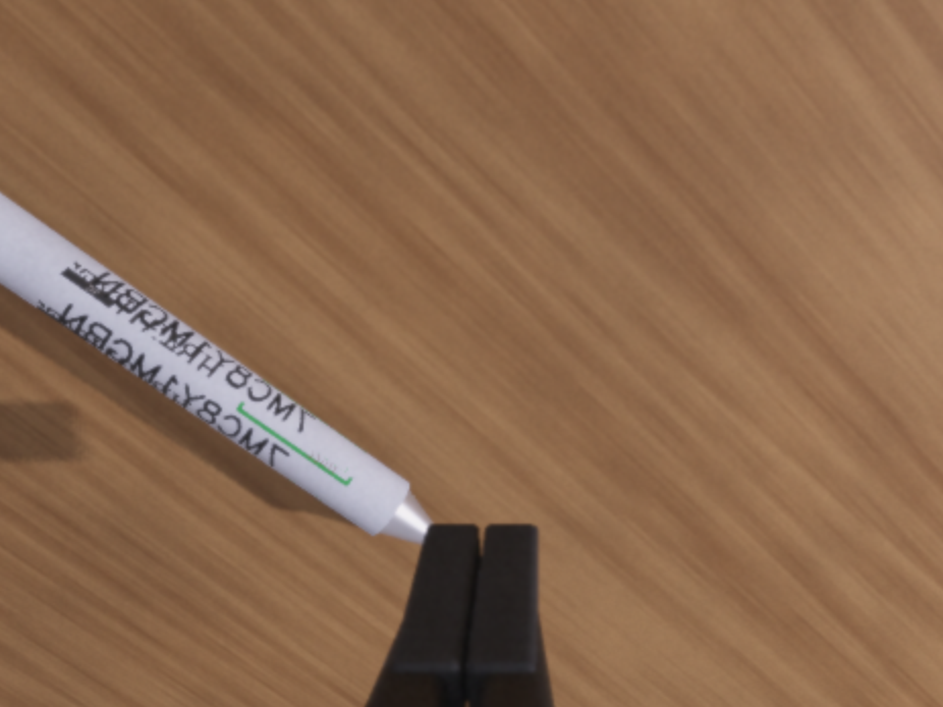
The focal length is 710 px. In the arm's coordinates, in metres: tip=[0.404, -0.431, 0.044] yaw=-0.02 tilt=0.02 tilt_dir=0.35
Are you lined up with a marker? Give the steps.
Marker: pixel (113, 316)
Where the gripper would land: (496, 428)
Error right in the image ≈ -0.072 m
Error up in the image ≈ 0.030 m
Image right, in the arm's axes = (cos(yaw), sin(yaw)) = (cos(-0.02), sin(-0.02)) = (1.000, -0.020)
Image up, in the arm's axes = (-sin(yaw), cos(yaw)) = (0.020, 1.000)
Move = error right · image right + error up · image up = -0.072 · (1.000, -0.020) + 0.030 · (0.020, 1.000) = (-0.071, 0.031) m
Target = tip + move = (0.404, -0.431) + (-0.071, 0.031) = (0.333, -0.400) m
Length of the move = √((-0.071)² + 0.031²) = 0.077 m
Lined up (within 0.02 m)? 0.077 ≥ 0.02, so no
